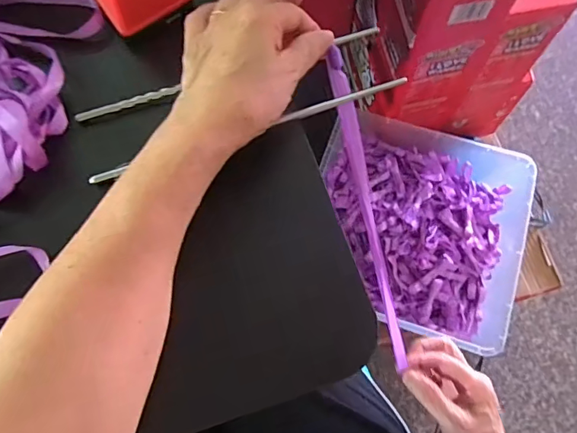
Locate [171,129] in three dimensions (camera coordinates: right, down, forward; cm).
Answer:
(-6.6, -4.9, 26.3)

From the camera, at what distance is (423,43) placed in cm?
54.6

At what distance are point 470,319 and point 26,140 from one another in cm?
60.2

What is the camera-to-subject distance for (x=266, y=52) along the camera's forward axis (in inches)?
11.09

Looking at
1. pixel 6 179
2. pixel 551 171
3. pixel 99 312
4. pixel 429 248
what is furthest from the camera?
pixel 551 171

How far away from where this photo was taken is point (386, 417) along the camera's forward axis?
0.499 m

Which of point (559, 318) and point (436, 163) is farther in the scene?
point (559, 318)

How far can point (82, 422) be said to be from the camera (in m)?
0.221

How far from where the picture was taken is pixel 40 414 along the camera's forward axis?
20.9 centimetres

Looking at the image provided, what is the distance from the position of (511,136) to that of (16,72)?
1126 mm

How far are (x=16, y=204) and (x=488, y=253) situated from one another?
23.87 inches

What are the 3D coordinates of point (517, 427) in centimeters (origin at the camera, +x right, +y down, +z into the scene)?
(46.6, 43.0, 94.9)

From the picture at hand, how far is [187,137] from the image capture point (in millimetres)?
257

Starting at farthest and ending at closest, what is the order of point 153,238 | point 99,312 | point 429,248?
point 429,248 > point 153,238 > point 99,312

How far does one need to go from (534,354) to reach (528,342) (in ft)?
0.086

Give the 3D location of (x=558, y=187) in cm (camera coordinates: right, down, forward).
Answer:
(64.2, -7.0, 110.9)

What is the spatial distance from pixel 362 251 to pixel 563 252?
632 millimetres

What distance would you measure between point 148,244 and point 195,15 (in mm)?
178

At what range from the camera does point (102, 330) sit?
0.224 metres

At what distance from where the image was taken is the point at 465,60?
607 mm

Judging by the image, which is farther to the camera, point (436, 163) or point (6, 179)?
point (436, 163)

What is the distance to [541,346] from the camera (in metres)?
0.997

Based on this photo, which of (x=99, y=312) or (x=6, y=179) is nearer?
(x=99, y=312)
